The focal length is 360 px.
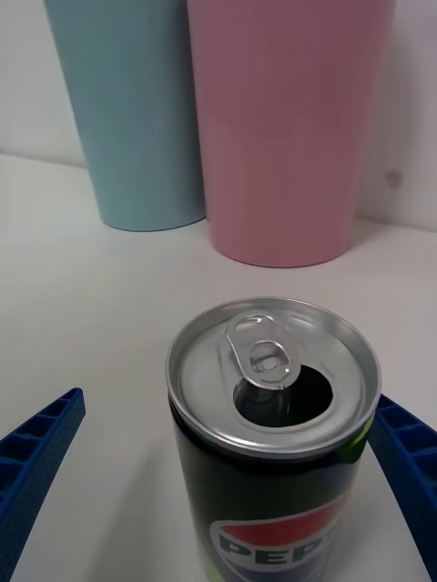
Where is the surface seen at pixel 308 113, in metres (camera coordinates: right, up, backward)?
(0.067, 0.130, -0.256)

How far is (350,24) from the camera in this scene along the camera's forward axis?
22.7cm

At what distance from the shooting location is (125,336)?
10.10 inches

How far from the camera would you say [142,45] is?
1.014 ft

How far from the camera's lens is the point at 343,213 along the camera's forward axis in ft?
1.031

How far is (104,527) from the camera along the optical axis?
0.152m

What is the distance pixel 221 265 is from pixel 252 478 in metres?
0.270

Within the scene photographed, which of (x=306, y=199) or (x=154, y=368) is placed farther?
(x=306, y=199)

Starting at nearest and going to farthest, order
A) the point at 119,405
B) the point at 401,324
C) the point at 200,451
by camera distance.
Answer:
the point at 200,451 < the point at 119,405 < the point at 401,324

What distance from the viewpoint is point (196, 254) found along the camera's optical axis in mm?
358

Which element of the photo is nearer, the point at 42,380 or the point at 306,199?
the point at 42,380

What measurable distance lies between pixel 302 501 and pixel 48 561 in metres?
0.123

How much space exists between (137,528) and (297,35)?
29.1cm

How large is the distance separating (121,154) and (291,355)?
33.3 centimetres

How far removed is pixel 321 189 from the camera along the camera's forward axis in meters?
0.290

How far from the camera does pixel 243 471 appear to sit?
0.244ft

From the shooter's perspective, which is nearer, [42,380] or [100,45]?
[42,380]

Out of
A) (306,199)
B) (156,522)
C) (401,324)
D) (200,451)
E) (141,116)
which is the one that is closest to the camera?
(200,451)

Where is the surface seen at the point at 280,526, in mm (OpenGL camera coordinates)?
(16, -56, -85)

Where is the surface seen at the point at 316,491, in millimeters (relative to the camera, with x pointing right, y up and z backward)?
(23, -44, -79)

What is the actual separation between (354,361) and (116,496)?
0.133 metres

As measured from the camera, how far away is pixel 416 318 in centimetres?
25.8

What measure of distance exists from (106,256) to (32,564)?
26.6 centimetres
